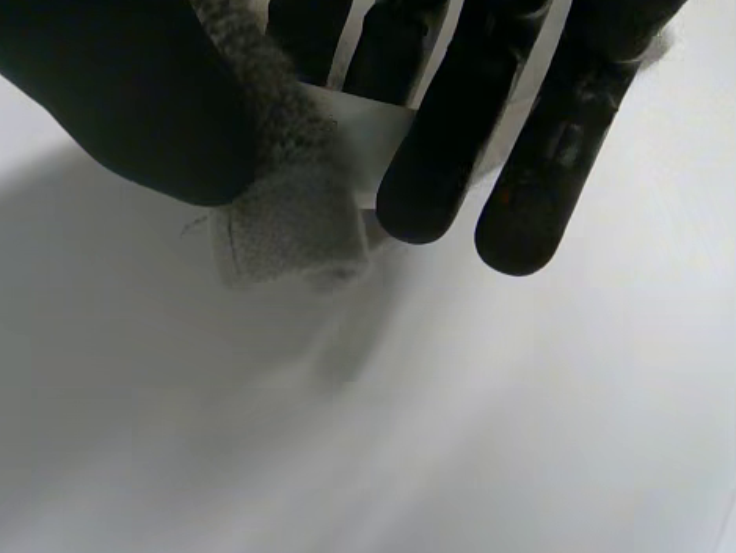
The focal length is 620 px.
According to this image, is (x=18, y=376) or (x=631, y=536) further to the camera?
(x=631, y=536)

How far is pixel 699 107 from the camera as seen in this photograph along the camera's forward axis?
1.197ft

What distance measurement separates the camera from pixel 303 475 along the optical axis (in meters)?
0.17

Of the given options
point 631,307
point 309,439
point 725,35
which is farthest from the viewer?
point 725,35

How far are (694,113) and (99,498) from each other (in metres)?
0.36

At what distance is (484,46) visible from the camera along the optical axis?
4.96 inches

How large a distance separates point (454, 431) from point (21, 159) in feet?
0.50

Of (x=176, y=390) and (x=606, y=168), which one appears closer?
(x=176, y=390)

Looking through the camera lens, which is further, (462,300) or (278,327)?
(462,300)

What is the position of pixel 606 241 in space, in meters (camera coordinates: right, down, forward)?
(0.103, -0.015, 0.274)

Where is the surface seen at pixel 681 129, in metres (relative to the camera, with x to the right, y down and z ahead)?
(0.170, -0.080, 0.343)

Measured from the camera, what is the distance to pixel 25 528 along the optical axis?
0.14m

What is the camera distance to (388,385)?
7.71 inches

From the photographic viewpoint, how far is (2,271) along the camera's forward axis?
0.485ft

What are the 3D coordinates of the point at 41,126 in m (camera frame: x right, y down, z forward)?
(-0.089, -0.041, 0.161)

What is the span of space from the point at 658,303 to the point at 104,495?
238 millimetres

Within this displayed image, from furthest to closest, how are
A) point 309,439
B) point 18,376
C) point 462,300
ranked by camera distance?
point 462,300 > point 309,439 > point 18,376

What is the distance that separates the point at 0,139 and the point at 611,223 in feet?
0.78

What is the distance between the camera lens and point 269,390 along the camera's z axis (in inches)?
6.91

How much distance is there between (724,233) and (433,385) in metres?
0.21

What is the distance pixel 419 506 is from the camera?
19.1 cm

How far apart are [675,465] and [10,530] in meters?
0.24

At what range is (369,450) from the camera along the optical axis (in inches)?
7.37
